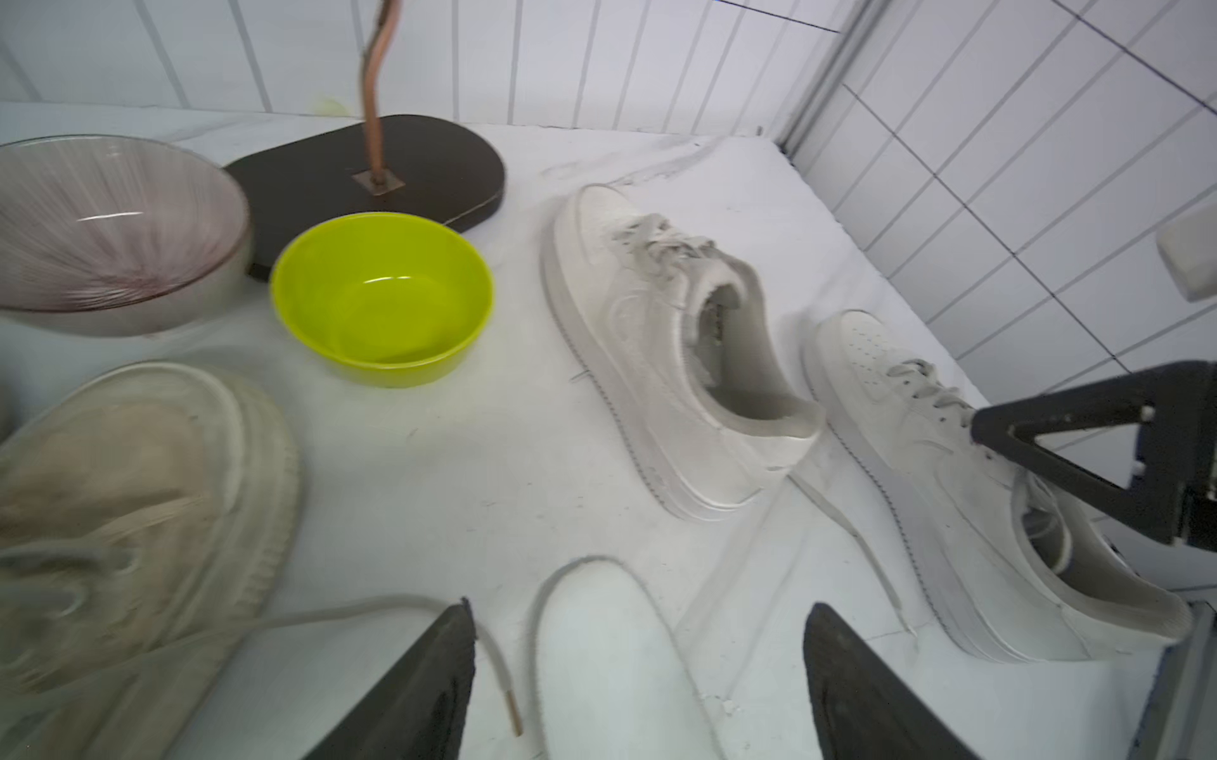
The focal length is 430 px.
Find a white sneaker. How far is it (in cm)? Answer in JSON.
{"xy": [656, 304], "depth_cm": 25.1}
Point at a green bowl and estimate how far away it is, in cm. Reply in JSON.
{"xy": [382, 286], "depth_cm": 28.3}
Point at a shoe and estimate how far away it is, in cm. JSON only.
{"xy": [1033, 592], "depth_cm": 26.0}
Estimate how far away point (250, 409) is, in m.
0.192
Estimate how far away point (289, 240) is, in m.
0.270
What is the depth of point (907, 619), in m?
0.309
